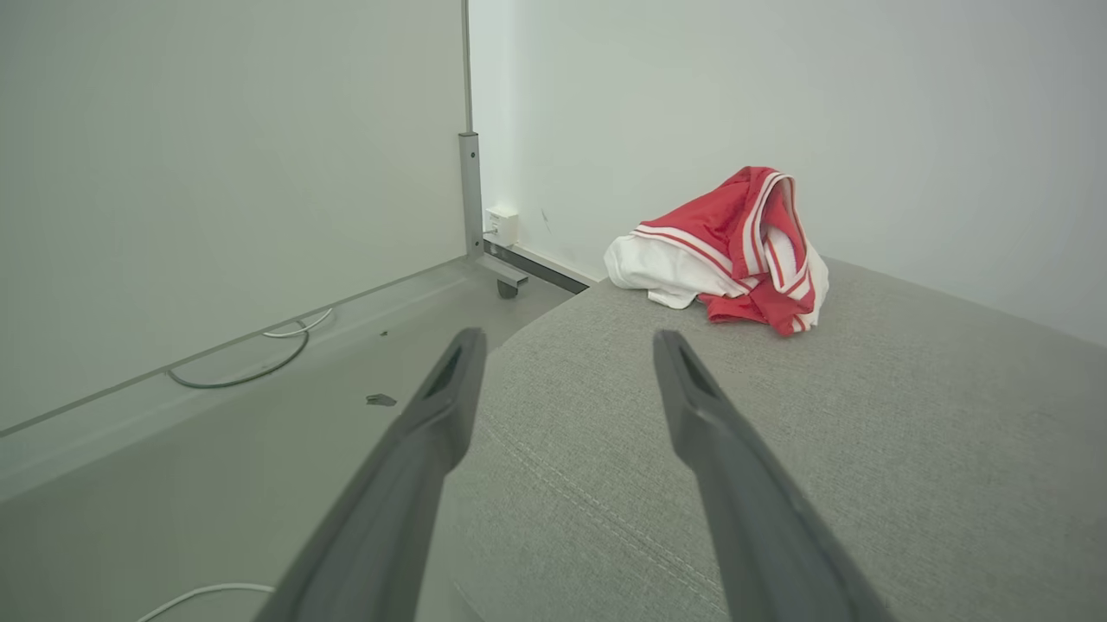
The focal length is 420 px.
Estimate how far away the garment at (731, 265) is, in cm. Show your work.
Physical span ~ 14.1 cm
Edges: (648, 296), (805, 238)
Apparent span = sqrt((805 - 648)**2 + (296 - 238)**2) = 167 px
Distance = focal length * physical span / apparent span = 420 * 14.1 / 167 = 35.5 cm
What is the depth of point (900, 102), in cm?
55.9
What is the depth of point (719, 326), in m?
0.365
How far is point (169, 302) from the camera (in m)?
0.636
